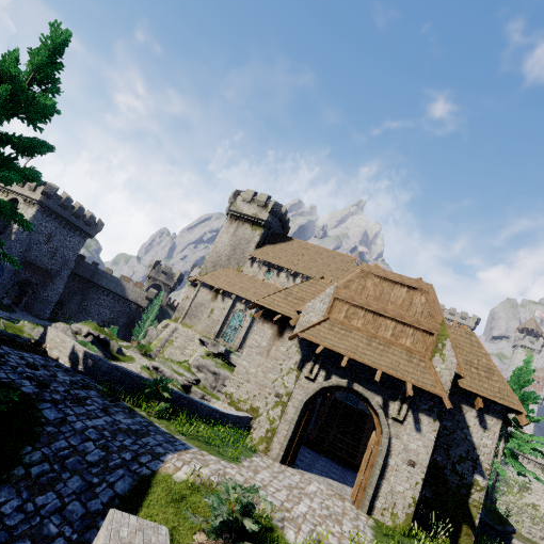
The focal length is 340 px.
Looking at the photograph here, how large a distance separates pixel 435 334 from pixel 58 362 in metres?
14.5

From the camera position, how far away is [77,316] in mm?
58036

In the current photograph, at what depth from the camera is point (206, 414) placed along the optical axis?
14.2 m

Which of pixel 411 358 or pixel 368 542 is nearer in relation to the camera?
pixel 368 542

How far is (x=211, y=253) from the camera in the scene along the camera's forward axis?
46.0 metres

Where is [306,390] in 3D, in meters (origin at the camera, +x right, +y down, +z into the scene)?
(1.43, 4.94, 14.30)

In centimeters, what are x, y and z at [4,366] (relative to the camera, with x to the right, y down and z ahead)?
(-744, 264, 935)

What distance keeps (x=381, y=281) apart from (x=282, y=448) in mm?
8116

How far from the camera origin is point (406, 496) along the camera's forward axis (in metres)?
12.3

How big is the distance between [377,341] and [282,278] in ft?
92.4

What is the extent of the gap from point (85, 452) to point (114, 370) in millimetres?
5422

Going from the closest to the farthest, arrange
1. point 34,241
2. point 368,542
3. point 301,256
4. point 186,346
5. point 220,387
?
point 368,542 < point 220,387 < point 186,346 < point 301,256 < point 34,241

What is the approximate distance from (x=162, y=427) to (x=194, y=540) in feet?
14.0

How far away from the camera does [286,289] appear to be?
1983 centimetres

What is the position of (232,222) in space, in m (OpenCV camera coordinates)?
(-5.56, -6.86, 47.18)

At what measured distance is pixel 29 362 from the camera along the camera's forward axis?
10.3 meters

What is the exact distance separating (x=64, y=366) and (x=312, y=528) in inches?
376

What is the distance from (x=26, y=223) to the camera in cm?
1057

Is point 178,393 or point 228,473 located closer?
point 228,473

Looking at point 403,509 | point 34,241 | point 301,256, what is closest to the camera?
point 403,509

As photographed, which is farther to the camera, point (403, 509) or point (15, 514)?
point (403, 509)

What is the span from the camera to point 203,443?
11294 millimetres

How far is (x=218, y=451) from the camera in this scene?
36.6 feet
